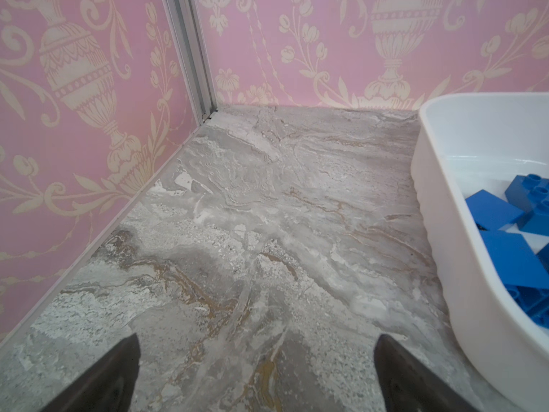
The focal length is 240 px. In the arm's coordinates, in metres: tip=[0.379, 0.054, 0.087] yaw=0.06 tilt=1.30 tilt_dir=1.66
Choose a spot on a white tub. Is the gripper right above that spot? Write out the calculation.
White tub: pixel (491, 137)
Going straight down, the gripper lands at: (264, 400)
Offset right in the picture ≈ 0.238 m
Offset up in the picture ≈ 0.189 m
Picture right, in the arm's axes = (cos(yaw), sin(yaw)) = (cos(0.06), sin(0.06)) = (0.998, 0.060)
Picture up, in the arm's axes = (-sin(yaw), cos(yaw)) = (-0.060, 0.998)
Move = offset right × picture right + offset up × picture up = 0.238 × (0.998, 0.060) + 0.189 × (-0.060, 0.998) = (0.226, 0.203) m
Target = tip + move = (0.379, 0.054) + (0.226, 0.203) = (0.605, 0.257) m
Distance to move = √(0.226² + 0.203²) = 0.304 m
Lined up (within 0.02 m)? 0.304 ≥ 0.02, so no
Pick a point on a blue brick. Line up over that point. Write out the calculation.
Blue brick: pixel (541, 220)
Going straight down, the gripper lands at: (264, 400)
Offset right in the picture ≈ 0.219 m
Offset up in the picture ≈ 0.096 m
Picture right, in the arm's axes = (cos(yaw), sin(yaw)) = (cos(0.06), sin(0.06)) = (0.998, 0.060)
Picture up, in the arm's axes = (-sin(yaw), cos(yaw)) = (-0.060, 0.998)
Move = offset right × picture right + offset up × picture up = 0.219 × (0.998, 0.060) + 0.096 × (-0.060, 0.998) = (0.213, 0.109) m
Target = tip + move = (0.379, 0.054) + (0.213, 0.109) = (0.592, 0.163) m
Distance to move = √(0.213² + 0.109²) = 0.239 m
Lined up to begin with (within 0.02 m)? 0.239 ≥ 0.02, so no
